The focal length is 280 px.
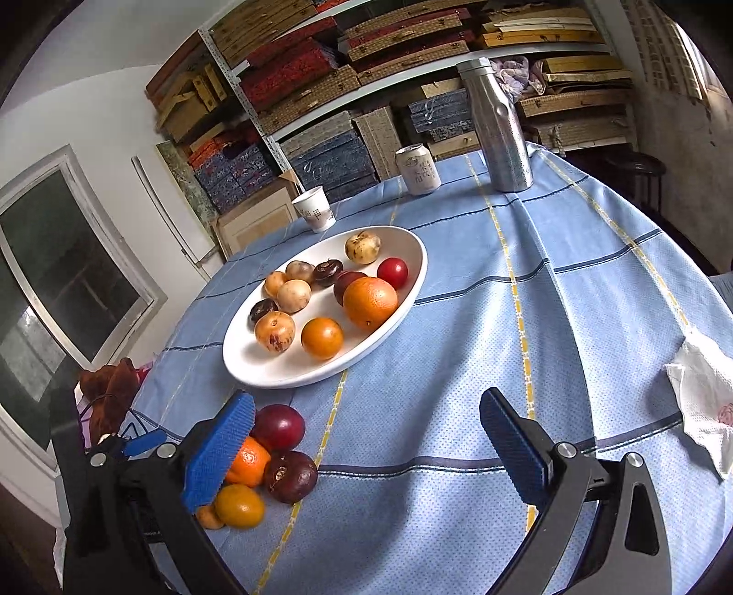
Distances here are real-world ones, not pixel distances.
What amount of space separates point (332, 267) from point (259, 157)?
4.583 ft

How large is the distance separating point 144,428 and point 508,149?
2.316ft

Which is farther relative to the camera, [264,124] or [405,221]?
[264,124]

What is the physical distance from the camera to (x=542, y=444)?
6.7cm

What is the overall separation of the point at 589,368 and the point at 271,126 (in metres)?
1.53

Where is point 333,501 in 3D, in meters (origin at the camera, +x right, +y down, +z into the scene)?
(-0.023, 0.126, 0.157)

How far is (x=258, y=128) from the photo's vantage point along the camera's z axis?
1.16 metres

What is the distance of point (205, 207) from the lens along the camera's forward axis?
1511 millimetres

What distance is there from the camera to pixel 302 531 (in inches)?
5.65

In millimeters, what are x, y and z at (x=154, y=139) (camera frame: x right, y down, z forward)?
(-1330, -1073, 1119)

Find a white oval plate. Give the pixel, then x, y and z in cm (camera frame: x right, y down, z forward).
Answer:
(257, 371), at (-11.4, 6.1, 27.1)

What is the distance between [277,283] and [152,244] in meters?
1.37

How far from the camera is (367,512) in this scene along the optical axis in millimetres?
142

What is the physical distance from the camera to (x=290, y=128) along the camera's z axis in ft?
3.78

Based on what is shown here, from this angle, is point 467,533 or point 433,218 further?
point 433,218

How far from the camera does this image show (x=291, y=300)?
33.0 centimetres

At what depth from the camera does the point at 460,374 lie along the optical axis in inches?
7.36

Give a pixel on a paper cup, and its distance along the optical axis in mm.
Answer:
(316, 211), 539 mm

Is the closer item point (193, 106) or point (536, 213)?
point (536, 213)

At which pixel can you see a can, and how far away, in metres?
(418, 169), 0.442 metres

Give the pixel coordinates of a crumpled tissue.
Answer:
(706, 398)

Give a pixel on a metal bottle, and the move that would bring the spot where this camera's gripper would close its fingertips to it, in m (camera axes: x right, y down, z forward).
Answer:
(496,123), offset (0.178, -0.299, 0.168)
